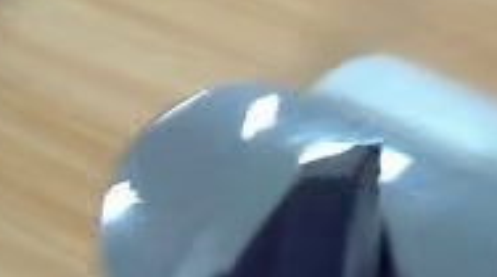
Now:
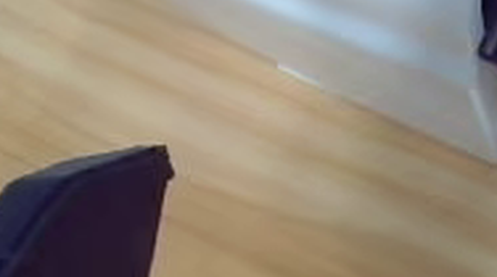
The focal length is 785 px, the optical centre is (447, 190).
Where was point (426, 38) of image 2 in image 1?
out of view
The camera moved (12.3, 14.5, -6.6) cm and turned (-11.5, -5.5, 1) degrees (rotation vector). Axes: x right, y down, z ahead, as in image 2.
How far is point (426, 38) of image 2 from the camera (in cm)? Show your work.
In image 1: out of view, so can't triangulate
Depth by eye ≈ 22.0 cm
